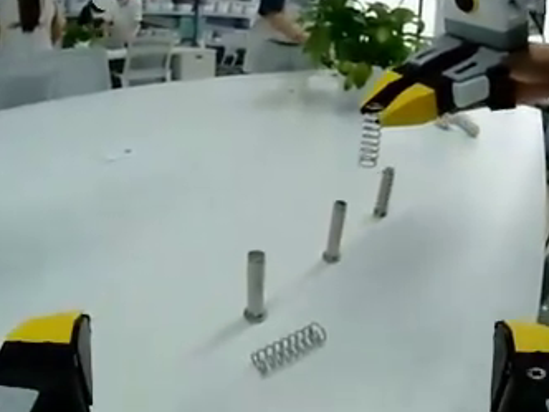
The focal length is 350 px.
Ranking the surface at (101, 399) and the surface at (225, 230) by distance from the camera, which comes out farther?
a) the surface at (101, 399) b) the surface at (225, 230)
b)

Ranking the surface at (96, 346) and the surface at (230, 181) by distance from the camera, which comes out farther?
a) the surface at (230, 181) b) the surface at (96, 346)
a)

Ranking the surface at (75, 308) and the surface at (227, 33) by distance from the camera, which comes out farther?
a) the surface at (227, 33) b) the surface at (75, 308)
a)

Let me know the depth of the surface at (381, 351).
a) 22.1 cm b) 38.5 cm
a)

